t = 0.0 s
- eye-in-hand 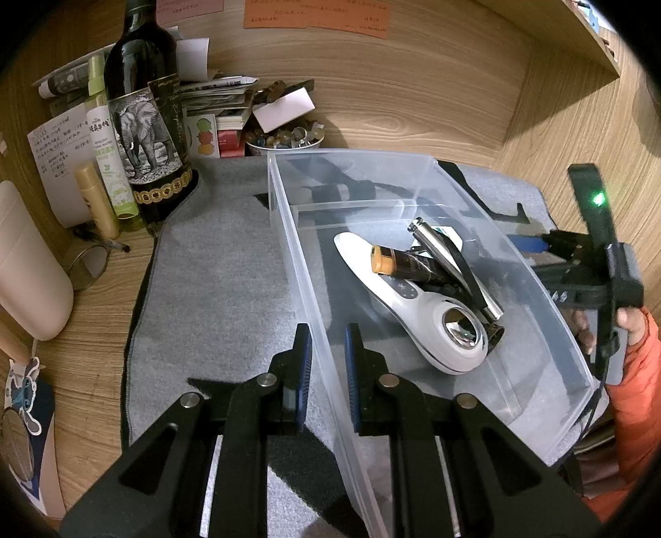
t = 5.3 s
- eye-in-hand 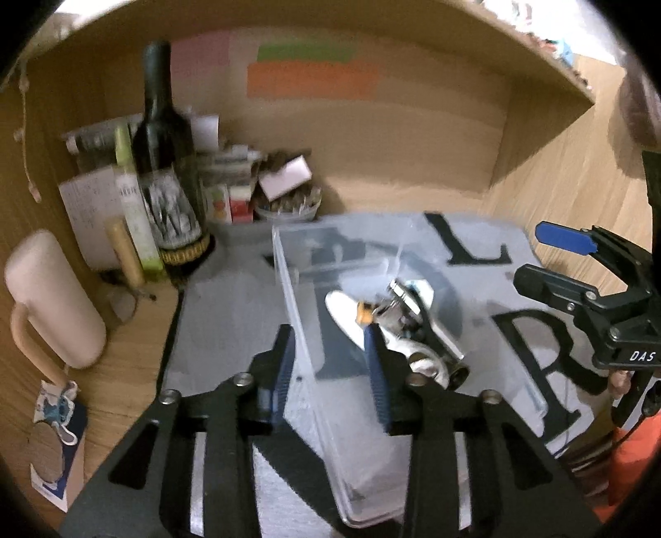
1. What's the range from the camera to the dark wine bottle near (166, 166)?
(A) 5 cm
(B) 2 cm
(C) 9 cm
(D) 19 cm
(D)
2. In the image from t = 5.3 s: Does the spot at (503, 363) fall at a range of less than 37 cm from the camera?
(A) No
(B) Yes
(B)
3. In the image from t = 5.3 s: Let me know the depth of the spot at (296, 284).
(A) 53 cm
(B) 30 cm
(B)
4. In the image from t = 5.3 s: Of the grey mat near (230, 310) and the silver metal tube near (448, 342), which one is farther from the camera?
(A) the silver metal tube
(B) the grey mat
(B)
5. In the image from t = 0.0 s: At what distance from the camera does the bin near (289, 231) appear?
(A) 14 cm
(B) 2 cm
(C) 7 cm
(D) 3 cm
(A)
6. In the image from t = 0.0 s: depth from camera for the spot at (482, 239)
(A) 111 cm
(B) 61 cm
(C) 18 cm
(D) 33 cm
(C)
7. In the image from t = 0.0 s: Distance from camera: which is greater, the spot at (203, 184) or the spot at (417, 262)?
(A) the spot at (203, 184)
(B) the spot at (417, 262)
(A)
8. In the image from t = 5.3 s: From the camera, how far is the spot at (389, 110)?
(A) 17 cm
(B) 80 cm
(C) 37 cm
(C)
